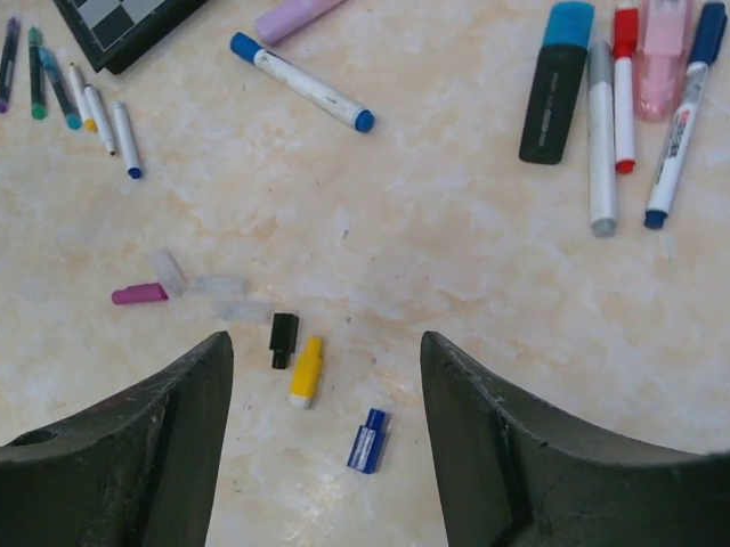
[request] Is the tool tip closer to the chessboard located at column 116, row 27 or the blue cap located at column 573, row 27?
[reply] blue cap
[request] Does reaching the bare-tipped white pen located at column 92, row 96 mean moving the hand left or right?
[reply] left
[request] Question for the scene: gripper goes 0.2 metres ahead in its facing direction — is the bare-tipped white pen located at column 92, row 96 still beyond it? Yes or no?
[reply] yes
